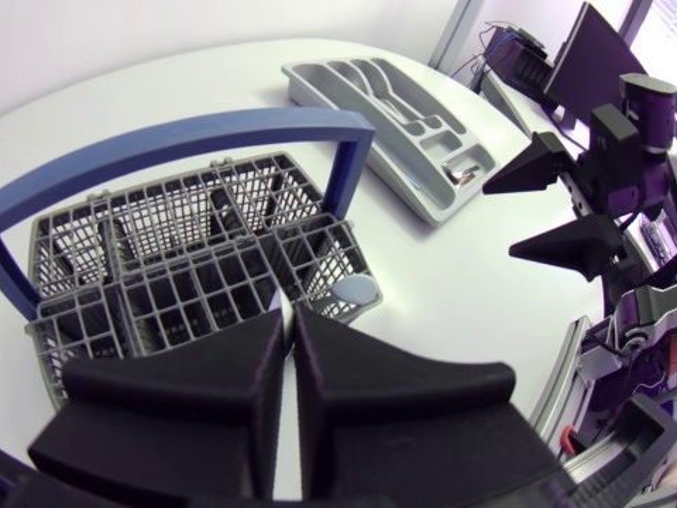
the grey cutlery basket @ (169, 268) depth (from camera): 0.174 m
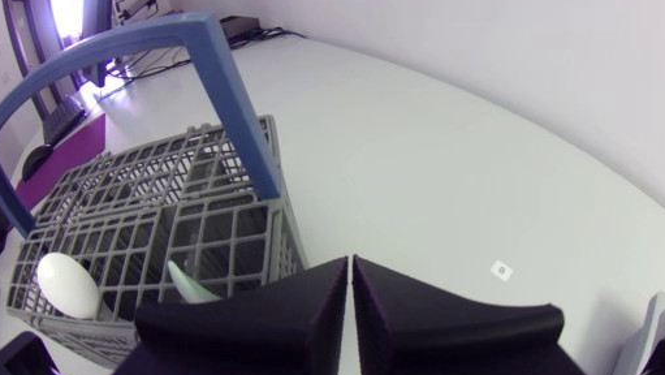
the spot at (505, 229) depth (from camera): 0.247 m
